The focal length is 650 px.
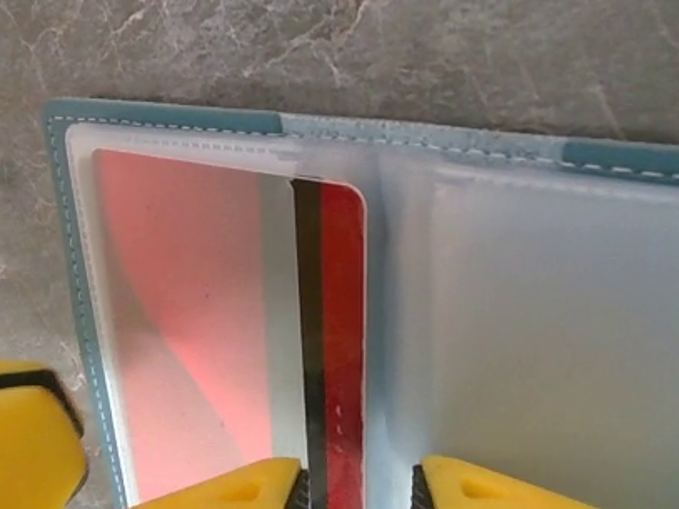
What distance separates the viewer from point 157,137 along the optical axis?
0.109 metres

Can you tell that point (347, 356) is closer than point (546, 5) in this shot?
No

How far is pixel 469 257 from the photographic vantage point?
8.4 centimetres

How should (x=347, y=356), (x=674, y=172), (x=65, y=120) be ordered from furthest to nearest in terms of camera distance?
(x=65, y=120), (x=347, y=356), (x=674, y=172)

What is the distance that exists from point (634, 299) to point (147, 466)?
10.1 centimetres

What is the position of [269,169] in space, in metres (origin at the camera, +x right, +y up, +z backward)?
(-0.010, 0.012, -0.094)

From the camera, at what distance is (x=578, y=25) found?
7.3cm

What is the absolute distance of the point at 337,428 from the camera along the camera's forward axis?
0.336 feet

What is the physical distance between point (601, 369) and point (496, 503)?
0.021 meters

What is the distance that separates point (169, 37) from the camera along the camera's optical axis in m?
0.110

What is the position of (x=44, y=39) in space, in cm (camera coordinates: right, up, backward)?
(-5.9, 4.3, -13.0)

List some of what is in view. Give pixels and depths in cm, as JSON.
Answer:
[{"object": "red card", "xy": [339, 346], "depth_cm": 9.7}]

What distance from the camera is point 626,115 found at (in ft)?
0.239

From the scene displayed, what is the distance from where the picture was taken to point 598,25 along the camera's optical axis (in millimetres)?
71

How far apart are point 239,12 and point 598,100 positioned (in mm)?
56

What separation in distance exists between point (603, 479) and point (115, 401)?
94 millimetres

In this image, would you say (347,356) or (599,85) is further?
(347,356)

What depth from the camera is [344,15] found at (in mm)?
90
